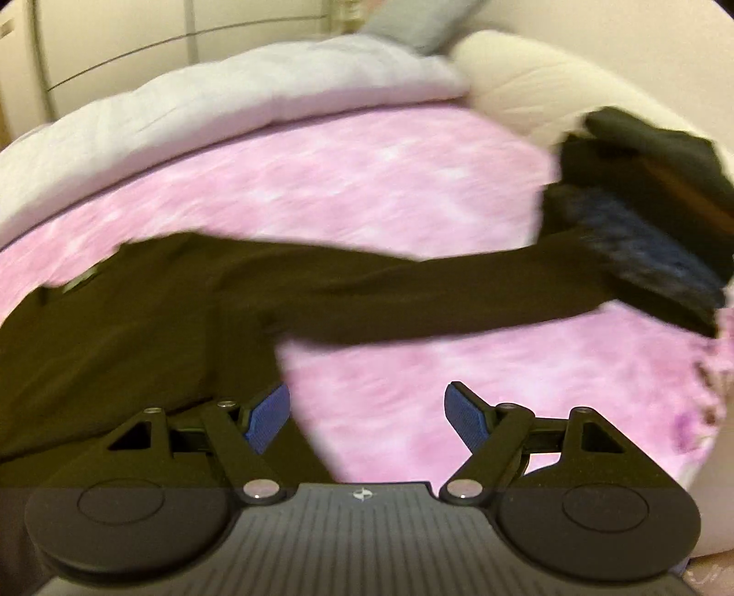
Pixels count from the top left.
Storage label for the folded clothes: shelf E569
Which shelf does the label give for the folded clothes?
The label says the folded clothes go on shelf E569.
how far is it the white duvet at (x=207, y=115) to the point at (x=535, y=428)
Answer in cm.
74.1 centimetres
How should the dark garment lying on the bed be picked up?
Gently pinch a fold of fabric and lift slowly.
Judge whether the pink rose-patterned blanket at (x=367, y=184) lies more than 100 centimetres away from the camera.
No
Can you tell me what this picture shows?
A black gripper faces a bed with a pink patterned cover, where a dark long-sleeved garment lies spread out near a pile of dark folded fabric and a rolled-back white cover.
